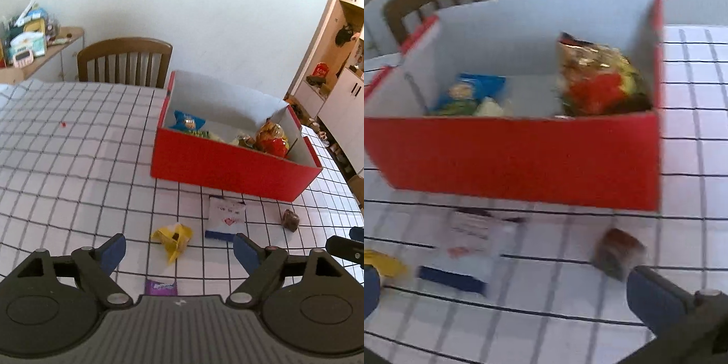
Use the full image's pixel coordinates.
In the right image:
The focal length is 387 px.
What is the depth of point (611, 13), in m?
0.390
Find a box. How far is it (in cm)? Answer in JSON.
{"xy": [513, 158], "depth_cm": 30.3}
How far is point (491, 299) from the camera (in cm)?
29.6
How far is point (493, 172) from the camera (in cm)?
32.9
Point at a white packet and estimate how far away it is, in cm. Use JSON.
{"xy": [469, 252], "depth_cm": 31.1}
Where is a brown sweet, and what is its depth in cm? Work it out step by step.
Location: (620, 254)
Opposite edges: (604, 273), (629, 233)
Size in pixels = √((629 - 604)² + (273 - 233)²) = 47 px
True size ≈ 3.5 cm
Depth = focal length · true size / size in pixels = 387 · 3.5 / 47 = 28.8 cm
